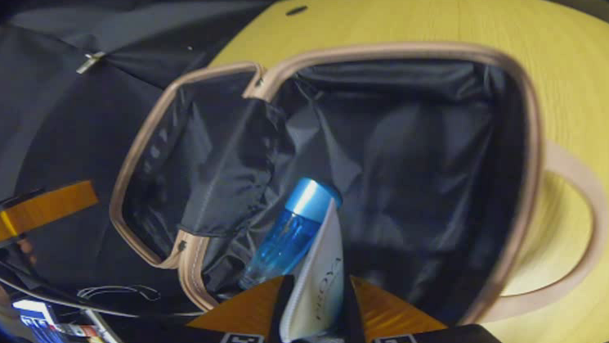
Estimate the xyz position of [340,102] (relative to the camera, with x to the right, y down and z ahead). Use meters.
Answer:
(0.038, -0.086, 0.260)

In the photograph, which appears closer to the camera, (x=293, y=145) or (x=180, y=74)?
(x=293, y=145)

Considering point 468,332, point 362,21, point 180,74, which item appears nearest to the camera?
point 468,332

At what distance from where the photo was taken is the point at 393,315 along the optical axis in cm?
8.5

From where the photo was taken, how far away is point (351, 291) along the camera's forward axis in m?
0.12

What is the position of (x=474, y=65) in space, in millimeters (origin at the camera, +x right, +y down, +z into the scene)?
(144, -112, 152)

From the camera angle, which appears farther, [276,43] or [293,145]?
[276,43]

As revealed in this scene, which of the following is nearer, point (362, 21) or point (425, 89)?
point (425, 89)

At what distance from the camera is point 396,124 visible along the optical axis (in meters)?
0.23

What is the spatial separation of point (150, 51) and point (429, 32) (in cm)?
69.1

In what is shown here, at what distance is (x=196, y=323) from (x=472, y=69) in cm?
27.3

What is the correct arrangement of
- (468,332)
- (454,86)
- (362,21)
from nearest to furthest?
1. (468,332)
2. (454,86)
3. (362,21)

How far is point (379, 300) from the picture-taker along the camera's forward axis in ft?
0.34

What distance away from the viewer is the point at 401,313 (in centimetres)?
8.7

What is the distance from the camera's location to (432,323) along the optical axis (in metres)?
0.07

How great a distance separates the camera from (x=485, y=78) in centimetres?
15.1

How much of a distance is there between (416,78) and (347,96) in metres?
0.08

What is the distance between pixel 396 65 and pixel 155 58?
0.69 m

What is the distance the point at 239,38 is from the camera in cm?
60.2

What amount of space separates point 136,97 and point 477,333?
0.99m

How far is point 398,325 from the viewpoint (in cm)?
7.7

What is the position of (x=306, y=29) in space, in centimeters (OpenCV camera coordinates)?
(0.0, -39.0, 48.9)

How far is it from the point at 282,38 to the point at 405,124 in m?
0.46
